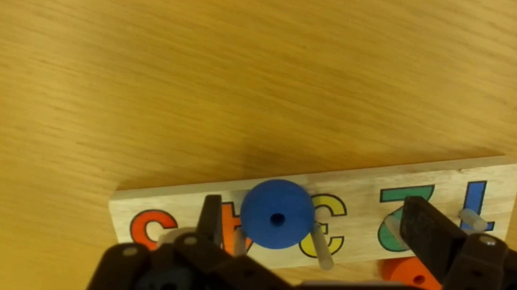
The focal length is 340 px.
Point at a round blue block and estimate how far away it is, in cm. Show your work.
Position in the image: (277, 210)
Opposite edges: (240, 214), (314, 214)
Apparent size = 314 - 240 = 74 px
Actual size ≈ 3.8 cm
Distance from the camera = focal length · actual size / apparent size = 340 · 3.8 / 74 = 17.5 cm
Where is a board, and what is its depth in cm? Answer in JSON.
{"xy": [359, 196], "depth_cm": 18.1}
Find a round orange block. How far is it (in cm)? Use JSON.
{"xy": [404, 270], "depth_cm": 20.0}
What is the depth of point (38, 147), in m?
0.175
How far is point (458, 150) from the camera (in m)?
0.179
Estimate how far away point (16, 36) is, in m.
0.153
